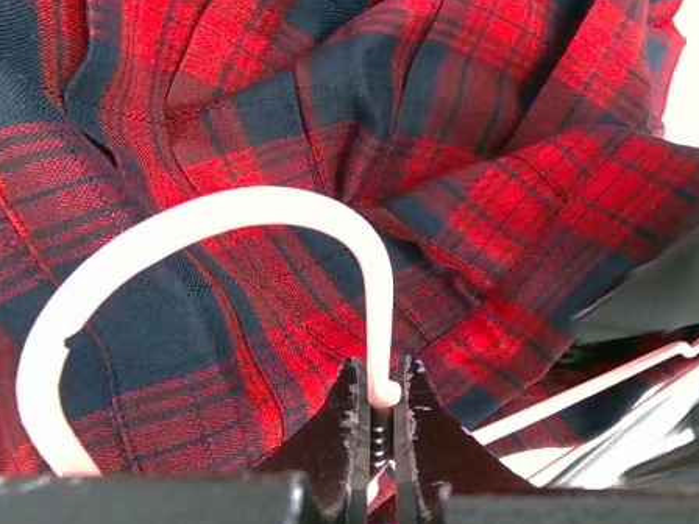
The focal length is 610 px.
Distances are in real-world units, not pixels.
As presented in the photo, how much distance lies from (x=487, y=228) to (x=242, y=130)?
0.346 ft

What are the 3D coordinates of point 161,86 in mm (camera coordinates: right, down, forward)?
(-71, -66, 241)

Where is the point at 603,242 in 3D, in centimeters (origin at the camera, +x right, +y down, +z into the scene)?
(10.1, -0.8, 23.7)

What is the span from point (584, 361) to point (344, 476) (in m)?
0.226

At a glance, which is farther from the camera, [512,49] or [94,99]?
[512,49]

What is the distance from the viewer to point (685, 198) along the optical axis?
0.219 metres

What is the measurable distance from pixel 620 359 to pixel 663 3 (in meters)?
0.174

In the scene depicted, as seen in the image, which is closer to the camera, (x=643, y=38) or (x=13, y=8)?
(x=13, y=8)

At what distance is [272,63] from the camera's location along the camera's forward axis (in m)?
0.261

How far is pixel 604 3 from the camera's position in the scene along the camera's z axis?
26.3 centimetres

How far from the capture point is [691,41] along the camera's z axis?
45.2 cm

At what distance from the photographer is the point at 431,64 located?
267mm

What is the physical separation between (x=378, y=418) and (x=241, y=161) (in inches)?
6.63

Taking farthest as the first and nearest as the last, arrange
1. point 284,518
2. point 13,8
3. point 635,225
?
point 635,225 → point 13,8 → point 284,518

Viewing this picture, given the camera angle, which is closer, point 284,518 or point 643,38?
point 284,518

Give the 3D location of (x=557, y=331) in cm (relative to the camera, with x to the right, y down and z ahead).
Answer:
(8.7, 2.9, 24.8)

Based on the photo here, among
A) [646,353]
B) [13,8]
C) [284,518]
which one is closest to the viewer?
[284,518]

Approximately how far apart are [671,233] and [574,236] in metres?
0.037

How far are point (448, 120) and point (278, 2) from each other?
0.087 metres

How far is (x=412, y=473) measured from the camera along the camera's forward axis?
0.079 m

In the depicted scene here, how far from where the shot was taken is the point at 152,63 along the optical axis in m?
0.233

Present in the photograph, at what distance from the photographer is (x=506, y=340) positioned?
0.836 feet

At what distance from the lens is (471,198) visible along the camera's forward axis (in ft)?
0.804
